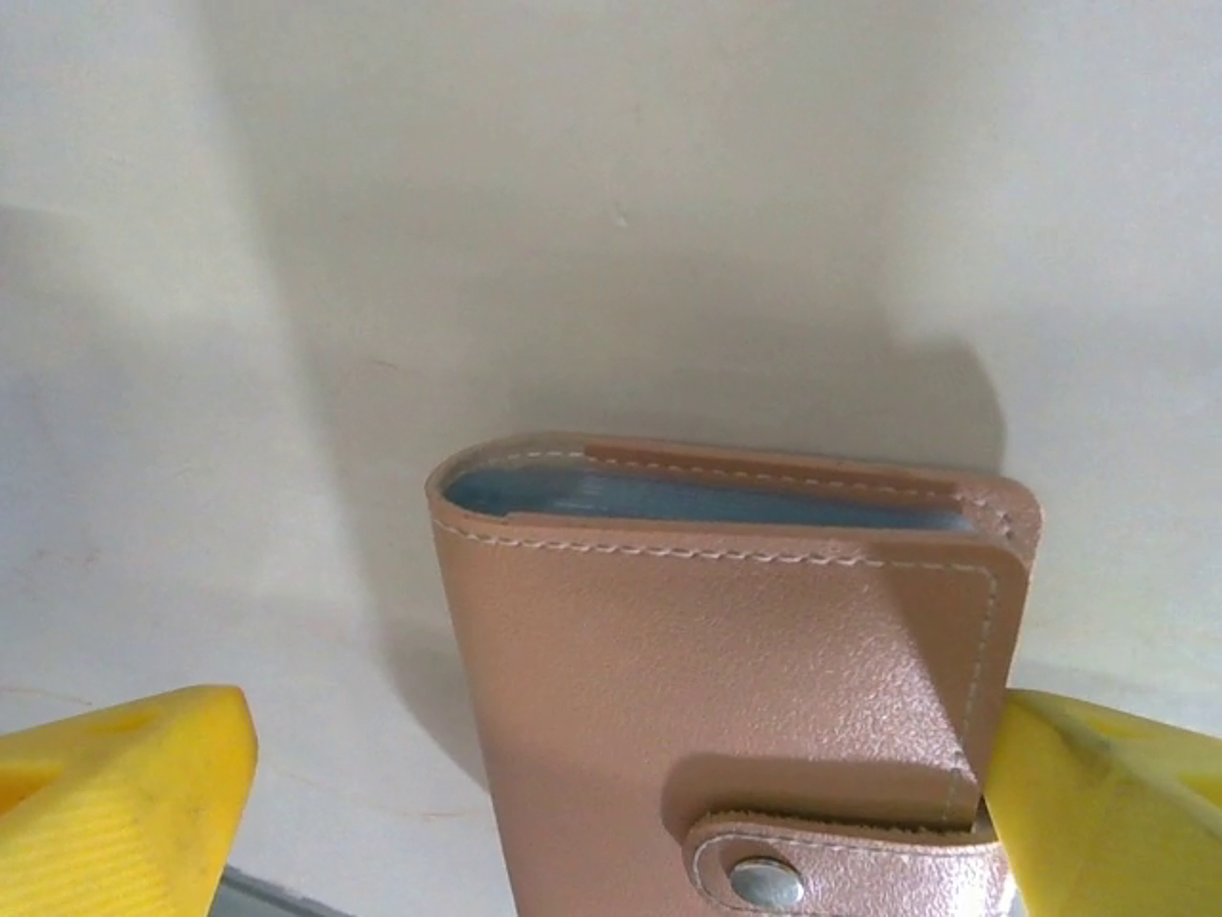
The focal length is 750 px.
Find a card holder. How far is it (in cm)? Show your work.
Location: (726, 690)
Endpoints: (468, 675), (1007, 675)
Apparent span = 1007 - 468 = 539 px
True span ≈ 6.6 cm
Depth = focal length × true span / apparent span = 750 × 6.6 / 539 = 9.2 cm
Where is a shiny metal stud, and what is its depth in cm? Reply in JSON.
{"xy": [766, 883], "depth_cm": 9.7}
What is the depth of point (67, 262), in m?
0.125
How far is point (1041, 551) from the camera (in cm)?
9.4
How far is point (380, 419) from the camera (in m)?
0.119
